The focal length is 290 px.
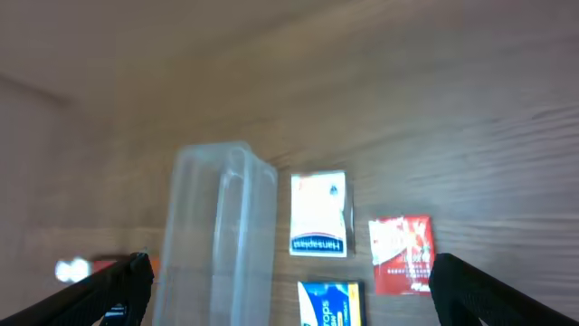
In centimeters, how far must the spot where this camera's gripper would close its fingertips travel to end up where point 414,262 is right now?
29.3

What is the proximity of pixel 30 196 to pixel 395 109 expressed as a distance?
1073 millimetres

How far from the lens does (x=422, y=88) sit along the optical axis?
407mm

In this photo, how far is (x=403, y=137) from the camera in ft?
1.324

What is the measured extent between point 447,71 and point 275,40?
12.19 inches

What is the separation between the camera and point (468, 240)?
34.0 centimetres

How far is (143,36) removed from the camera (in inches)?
24.48

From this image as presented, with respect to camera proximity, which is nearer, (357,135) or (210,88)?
(357,135)

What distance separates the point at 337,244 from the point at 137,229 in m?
0.459

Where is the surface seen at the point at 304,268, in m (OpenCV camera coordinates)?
(0.026, 0.155, 0.427)

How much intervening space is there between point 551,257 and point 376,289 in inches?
7.16

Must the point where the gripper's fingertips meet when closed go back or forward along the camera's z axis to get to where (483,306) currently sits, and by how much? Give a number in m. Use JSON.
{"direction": "back", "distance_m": 0.026}

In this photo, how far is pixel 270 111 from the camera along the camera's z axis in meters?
0.524

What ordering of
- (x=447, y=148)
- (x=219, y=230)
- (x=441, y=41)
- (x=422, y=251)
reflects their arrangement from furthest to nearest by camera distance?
(x=219, y=230)
(x=441, y=41)
(x=447, y=148)
(x=422, y=251)

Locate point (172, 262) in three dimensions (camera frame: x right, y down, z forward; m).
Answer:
(-0.182, 0.159, 0.463)

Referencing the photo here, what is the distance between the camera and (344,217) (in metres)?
0.385

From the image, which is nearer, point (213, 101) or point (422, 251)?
point (422, 251)

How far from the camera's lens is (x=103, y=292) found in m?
0.072

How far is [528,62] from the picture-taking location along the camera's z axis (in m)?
0.354

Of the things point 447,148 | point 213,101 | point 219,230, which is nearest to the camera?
point 447,148

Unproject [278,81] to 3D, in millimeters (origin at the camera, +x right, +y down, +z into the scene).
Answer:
(-16, -146, 533)

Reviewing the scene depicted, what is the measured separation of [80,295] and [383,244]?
341mm

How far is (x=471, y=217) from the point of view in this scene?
344 mm

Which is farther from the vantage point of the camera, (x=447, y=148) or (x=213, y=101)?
(x=213, y=101)

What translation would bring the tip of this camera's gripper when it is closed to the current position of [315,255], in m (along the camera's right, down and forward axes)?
(0.041, 0.101, 0.329)

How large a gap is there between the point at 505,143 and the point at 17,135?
4.016ft

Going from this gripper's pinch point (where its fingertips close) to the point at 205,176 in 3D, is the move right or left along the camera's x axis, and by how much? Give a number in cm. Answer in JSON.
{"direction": "left", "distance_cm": 13.6}
